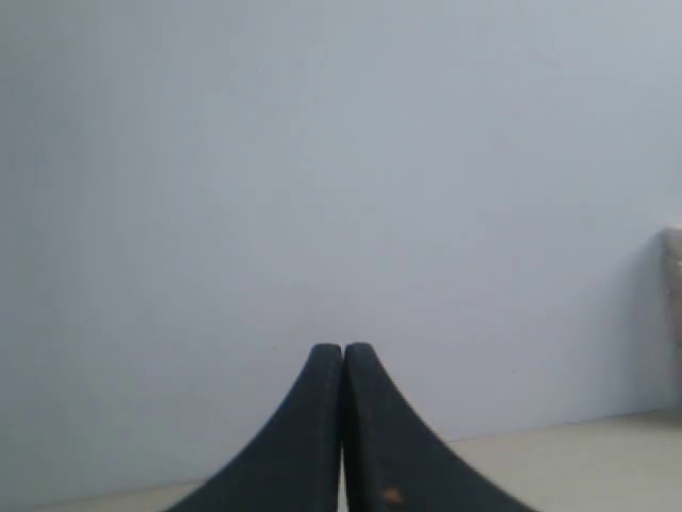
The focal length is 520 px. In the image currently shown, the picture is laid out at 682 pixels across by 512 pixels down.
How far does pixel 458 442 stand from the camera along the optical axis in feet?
2.233

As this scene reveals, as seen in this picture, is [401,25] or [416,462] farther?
[401,25]

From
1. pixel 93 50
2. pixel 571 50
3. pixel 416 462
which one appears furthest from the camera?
pixel 93 50

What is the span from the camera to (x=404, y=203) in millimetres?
666

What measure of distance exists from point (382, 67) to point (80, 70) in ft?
1.292

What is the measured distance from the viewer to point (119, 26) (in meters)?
0.683

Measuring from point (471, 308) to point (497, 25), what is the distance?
0.348 metres

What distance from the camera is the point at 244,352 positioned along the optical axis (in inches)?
27.90

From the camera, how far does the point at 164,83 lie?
685 mm

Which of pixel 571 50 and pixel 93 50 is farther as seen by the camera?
pixel 93 50

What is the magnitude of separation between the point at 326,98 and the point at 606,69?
1.100ft

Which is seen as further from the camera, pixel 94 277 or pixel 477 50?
pixel 94 277

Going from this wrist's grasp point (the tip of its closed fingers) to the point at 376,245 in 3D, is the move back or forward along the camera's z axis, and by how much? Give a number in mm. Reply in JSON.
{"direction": "forward", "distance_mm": 555}

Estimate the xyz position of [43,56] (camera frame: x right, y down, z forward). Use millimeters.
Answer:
(-388, -235, 696)

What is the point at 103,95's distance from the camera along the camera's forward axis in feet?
2.278

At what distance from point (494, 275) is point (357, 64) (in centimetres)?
31.5

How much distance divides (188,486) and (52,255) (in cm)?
36.7

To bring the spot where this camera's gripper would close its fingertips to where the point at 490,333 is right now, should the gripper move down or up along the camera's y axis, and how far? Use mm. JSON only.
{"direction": "down", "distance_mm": 91}

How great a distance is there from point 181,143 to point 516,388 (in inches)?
21.03

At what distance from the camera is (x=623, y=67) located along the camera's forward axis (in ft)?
2.053

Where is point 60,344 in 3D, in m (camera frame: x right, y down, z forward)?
(-0.385, 0.150, 0.732)

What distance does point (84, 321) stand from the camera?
2.378 ft

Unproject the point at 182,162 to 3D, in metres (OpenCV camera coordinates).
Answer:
(-0.205, -0.095, 0.692)

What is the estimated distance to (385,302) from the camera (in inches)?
26.82

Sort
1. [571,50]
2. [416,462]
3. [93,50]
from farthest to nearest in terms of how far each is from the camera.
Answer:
[93,50] > [571,50] > [416,462]

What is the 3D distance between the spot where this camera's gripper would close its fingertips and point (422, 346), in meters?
0.581

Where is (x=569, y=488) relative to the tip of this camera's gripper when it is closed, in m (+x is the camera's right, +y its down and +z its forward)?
(0.232, 0.222, 0.417)
